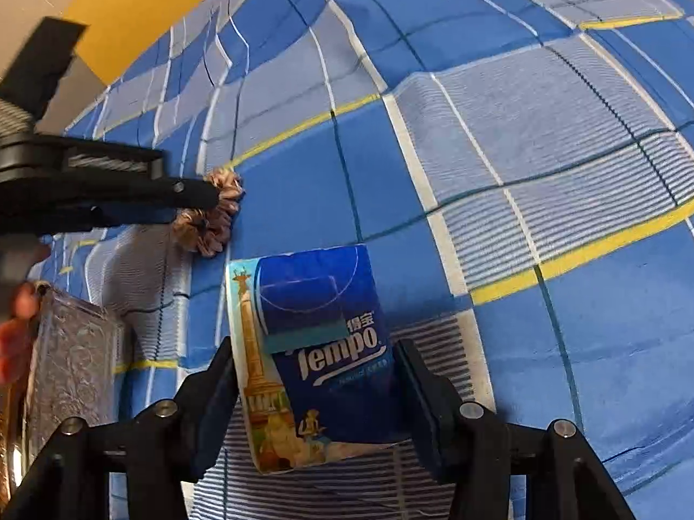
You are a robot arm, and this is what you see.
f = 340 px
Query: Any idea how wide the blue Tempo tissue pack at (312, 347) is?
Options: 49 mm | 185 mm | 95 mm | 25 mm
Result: 49 mm
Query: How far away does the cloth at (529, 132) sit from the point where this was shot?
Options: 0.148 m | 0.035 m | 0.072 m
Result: 0.148 m
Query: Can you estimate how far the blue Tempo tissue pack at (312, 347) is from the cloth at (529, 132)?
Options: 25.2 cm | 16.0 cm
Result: 16.0 cm
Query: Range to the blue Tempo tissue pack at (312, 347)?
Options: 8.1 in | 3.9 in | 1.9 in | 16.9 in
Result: 3.9 in
